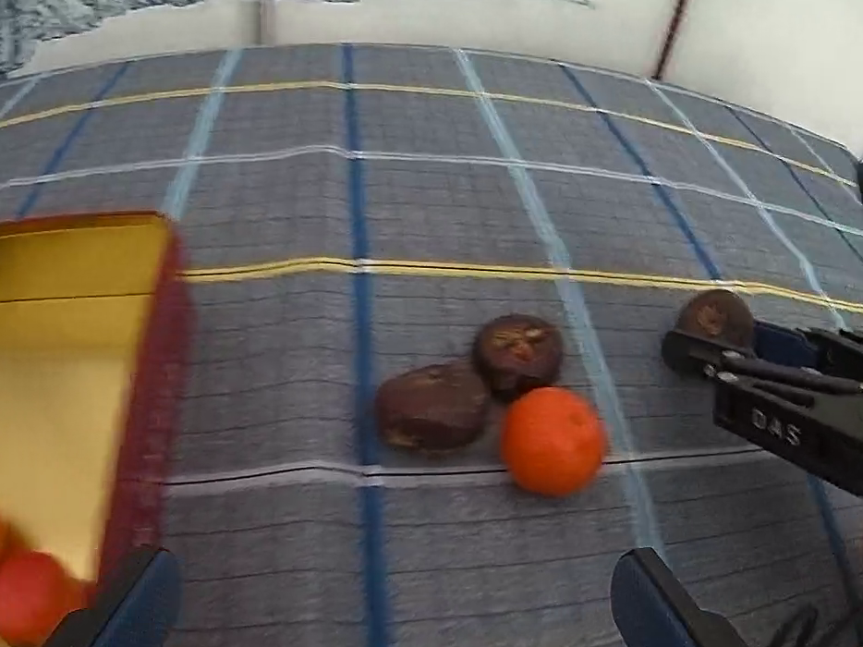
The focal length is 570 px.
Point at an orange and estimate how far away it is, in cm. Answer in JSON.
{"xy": [553, 443], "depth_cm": 18.3}
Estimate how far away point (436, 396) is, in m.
0.191
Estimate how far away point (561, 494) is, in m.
0.188
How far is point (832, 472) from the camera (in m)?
0.137
